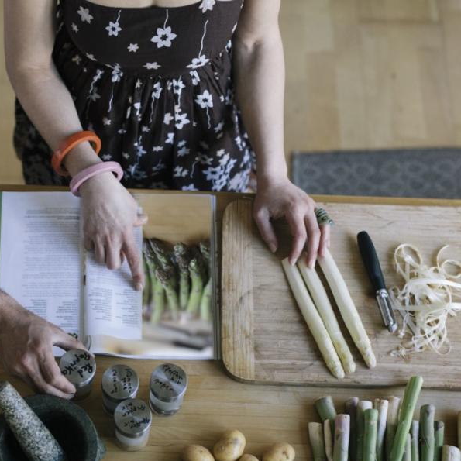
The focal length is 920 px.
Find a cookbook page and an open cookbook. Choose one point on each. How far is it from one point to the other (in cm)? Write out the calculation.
Cookbook page: pixel (43, 255), depth ≈ 155.9 cm
Open cookbook: pixel (87, 286), depth ≈ 152.9 cm
Difference in the image plane ≈ 9.2 cm
Depth difference = 155.9 - 152.9 = 3.0 cm
Straight-line distance = √(difference in the image plane² + depth difference²) = √(9.2² + 3.0²) = 9.7 cm
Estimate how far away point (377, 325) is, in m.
1.474
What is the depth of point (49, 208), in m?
1.598
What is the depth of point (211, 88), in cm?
164.1
